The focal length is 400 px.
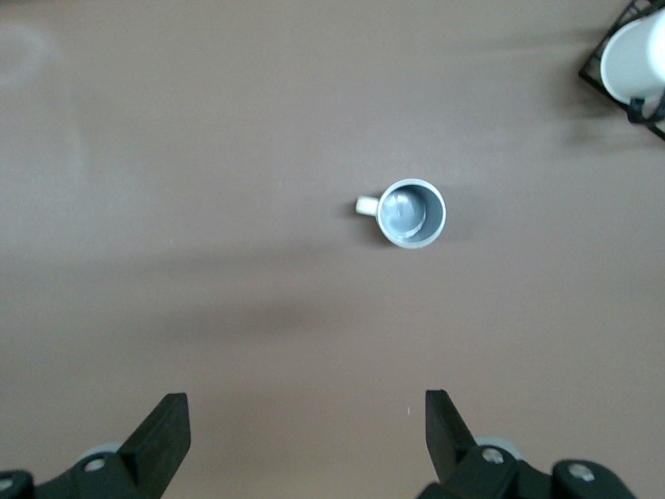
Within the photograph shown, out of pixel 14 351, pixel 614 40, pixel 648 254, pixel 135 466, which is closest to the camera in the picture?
pixel 135 466

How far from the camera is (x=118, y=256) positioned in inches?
23.91

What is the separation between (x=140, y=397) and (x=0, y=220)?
0.344 metres

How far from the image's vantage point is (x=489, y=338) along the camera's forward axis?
60.6 centimetres

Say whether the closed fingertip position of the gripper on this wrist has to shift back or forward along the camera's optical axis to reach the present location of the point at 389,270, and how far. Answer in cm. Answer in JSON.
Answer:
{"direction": "forward", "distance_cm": 43.5}

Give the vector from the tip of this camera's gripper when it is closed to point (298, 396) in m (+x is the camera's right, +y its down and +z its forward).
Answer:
(-0.046, 0.167, 0.462)

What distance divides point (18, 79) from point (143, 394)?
0.505 metres

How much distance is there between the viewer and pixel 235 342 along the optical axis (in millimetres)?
619

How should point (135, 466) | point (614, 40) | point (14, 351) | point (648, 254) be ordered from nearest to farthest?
point (135, 466)
point (614, 40)
point (648, 254)
point (14, 351)

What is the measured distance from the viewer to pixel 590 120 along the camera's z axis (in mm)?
564

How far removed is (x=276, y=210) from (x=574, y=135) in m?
0.439

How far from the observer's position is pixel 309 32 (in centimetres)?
56.1

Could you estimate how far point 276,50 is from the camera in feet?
1.854

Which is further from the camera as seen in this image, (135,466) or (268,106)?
(268,106)

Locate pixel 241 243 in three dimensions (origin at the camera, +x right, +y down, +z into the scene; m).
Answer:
(-0.139, -0.011, 0.600)

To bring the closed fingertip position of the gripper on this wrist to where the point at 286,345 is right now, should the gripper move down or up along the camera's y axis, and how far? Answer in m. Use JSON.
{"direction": "down", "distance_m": 0.085}

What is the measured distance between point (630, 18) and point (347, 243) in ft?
1.577

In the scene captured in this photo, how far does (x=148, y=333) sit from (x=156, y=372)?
0.065 meters

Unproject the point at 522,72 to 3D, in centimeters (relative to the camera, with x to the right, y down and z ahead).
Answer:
(26.2, -25.1, 55.9)

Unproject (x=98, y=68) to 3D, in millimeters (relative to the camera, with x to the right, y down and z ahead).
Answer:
(-342, -264, 575)

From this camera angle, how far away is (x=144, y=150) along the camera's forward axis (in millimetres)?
587

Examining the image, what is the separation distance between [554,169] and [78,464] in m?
0.630

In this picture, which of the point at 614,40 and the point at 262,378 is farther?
the point at 262,378

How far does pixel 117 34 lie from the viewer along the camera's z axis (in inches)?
22.38

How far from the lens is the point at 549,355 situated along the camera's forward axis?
60.7 cm

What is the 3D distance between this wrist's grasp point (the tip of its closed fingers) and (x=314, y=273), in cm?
44.0
